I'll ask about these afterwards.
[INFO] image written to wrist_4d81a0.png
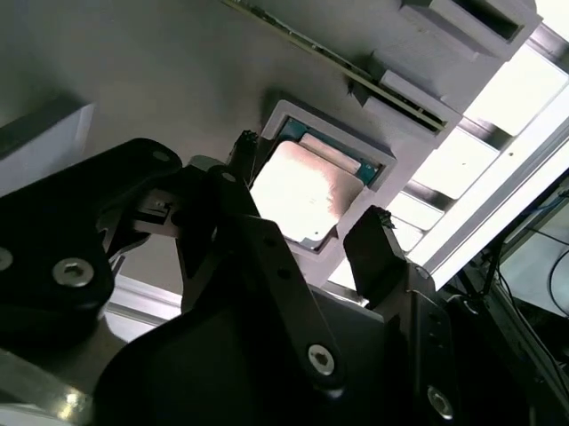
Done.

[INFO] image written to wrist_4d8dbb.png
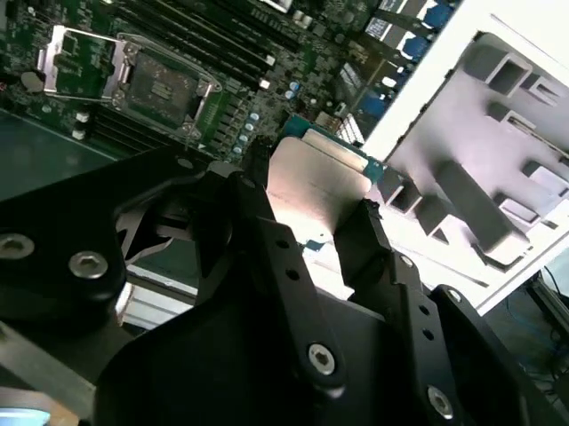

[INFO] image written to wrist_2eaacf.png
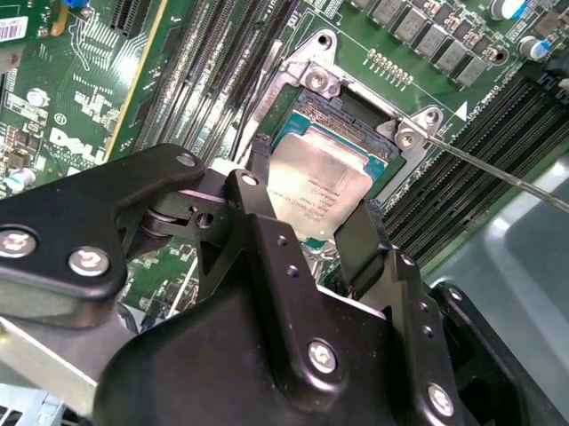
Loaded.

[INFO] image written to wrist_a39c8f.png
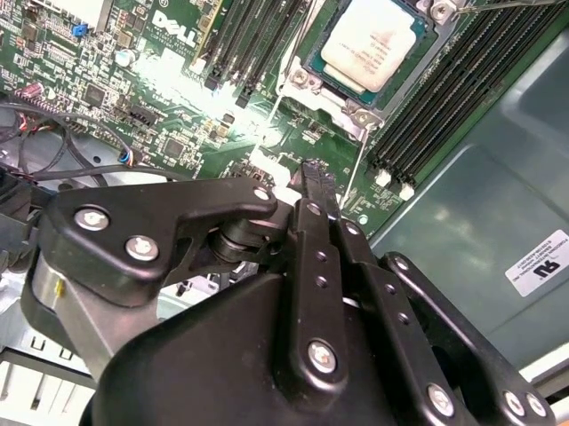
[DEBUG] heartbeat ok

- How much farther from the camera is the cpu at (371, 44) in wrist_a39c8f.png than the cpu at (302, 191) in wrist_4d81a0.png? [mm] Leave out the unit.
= 43
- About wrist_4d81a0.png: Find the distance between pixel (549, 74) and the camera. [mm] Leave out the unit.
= 150
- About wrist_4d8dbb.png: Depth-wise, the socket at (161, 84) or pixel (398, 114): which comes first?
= pixel (398, 114)
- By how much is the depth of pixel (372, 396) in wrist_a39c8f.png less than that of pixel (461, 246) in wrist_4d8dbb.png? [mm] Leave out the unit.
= 399
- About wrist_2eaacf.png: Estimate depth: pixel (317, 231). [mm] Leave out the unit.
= 157
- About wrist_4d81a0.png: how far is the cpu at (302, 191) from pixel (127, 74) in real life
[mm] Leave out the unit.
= 86
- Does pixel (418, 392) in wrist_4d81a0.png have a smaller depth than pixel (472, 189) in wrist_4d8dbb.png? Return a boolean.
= True
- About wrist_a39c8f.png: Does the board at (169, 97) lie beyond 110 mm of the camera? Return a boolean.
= True
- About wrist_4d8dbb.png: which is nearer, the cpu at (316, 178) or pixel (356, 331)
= pixel (356, 331)
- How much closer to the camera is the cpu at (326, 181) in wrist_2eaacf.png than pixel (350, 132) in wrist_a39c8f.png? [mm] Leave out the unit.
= 76
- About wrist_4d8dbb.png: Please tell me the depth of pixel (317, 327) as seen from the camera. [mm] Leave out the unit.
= 67
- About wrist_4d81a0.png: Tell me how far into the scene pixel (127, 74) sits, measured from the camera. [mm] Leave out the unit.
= 141
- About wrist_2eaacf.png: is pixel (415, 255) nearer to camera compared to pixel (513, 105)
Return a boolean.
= False
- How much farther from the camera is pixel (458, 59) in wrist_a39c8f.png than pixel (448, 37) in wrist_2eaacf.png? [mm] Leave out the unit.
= 75
